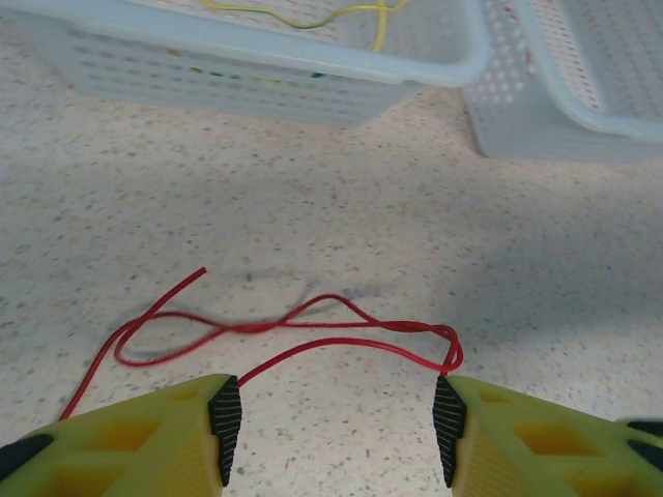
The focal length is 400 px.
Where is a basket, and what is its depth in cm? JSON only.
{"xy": [316, 88], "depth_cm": 23.2}
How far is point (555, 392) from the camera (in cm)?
29.0
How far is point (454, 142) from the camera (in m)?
0.34
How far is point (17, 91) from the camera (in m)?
0.24
